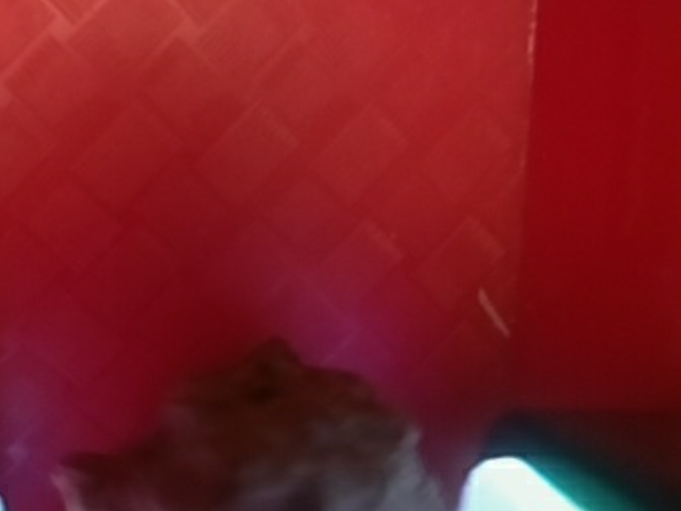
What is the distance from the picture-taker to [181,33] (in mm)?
70

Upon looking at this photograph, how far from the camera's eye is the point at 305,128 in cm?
7.7

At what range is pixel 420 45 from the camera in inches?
3.15

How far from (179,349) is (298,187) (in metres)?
0.023

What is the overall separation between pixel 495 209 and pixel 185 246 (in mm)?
39

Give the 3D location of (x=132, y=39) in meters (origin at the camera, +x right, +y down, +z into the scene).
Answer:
(-0.022, -0.023, 0.068)

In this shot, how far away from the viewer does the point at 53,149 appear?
0.221 feet

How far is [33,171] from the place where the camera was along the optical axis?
67mm

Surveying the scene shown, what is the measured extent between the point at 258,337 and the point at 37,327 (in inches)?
1.01

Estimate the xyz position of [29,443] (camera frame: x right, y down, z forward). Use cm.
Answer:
(-3.4, 2.1, 7.1)

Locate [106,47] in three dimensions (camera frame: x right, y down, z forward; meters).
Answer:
(-0.024, -0.022, 0.068)

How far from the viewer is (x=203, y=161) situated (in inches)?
2.89

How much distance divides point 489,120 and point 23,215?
0.056 m

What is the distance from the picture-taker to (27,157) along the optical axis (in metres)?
0.067

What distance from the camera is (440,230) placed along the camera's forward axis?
0.085m

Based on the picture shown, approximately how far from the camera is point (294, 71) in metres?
0.075
